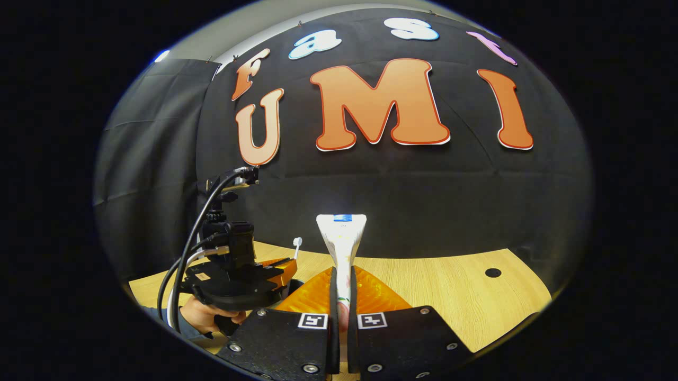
[request] What's the distance to the toothpaste at pixel (342, 238) from the camera position?
[reply] approx. 0.152 meters
[request] Please estimate how far the toothpaste at pixel (342, 238) lies from pixel (381, 298).
[reply] approx. 0.076 meters
[request] How far into the scene is pixel (456, 268), counting from the camera?
[reply] approx. 0.354 meters
[request] dist pixel (362, 145) to pixel (456, 268)?
[reply] approx. 0.471 meters
[request] Which is further into the scene, pixel (239, 126) or pixel (463, 277)?
[reply] pixel (239, 126)
